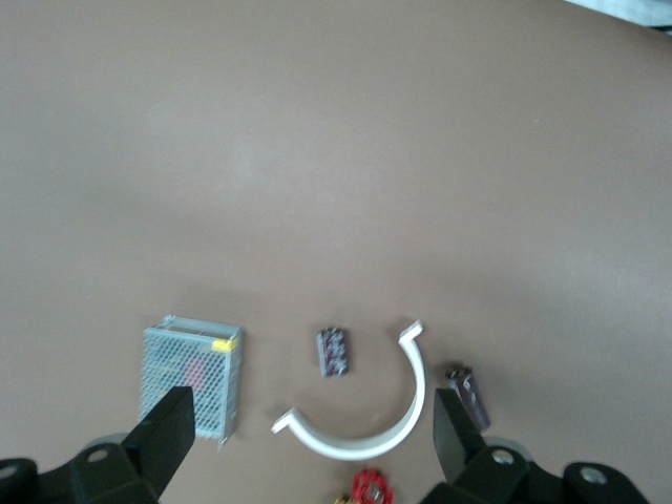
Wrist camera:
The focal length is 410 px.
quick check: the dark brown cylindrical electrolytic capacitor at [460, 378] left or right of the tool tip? right
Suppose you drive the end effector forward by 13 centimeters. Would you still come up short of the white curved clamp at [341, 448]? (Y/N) Y
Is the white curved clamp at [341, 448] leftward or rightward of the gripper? right
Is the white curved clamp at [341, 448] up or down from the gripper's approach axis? down
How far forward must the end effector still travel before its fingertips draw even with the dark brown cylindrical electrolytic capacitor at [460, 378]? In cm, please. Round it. 24
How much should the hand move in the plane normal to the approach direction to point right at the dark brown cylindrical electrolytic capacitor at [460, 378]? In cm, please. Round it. right by 13, down by 8
